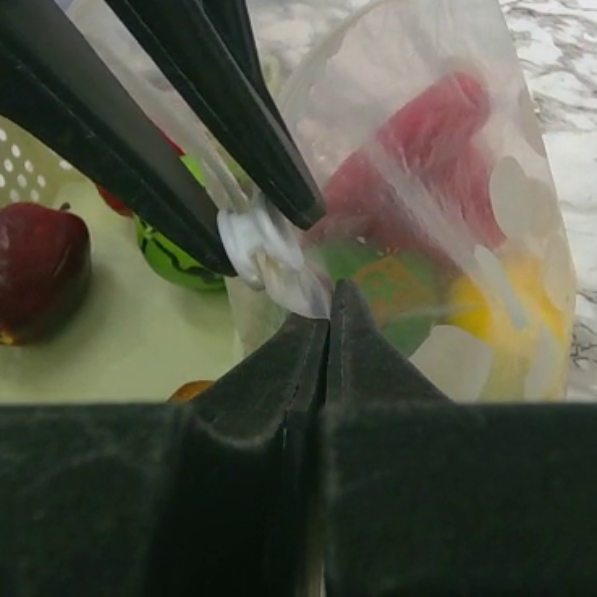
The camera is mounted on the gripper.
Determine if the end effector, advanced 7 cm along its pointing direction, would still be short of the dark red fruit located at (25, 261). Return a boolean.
True
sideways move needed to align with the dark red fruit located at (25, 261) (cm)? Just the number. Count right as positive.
-18.5
